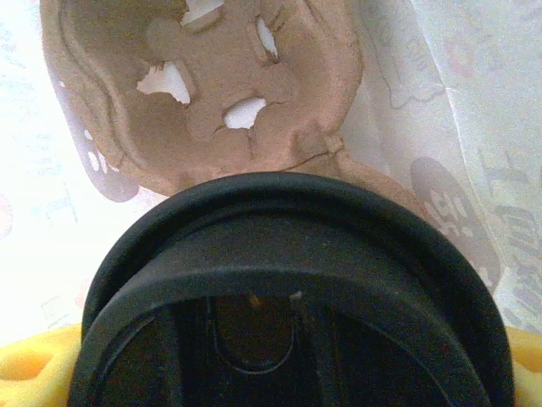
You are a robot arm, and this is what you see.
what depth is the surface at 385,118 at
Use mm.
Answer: Around 145 millimeters.
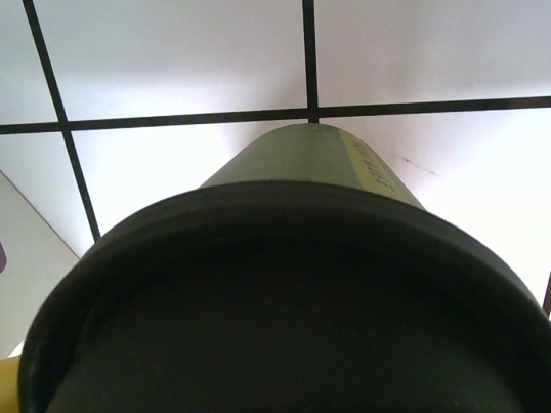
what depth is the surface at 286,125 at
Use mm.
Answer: Around 154 millimeters.
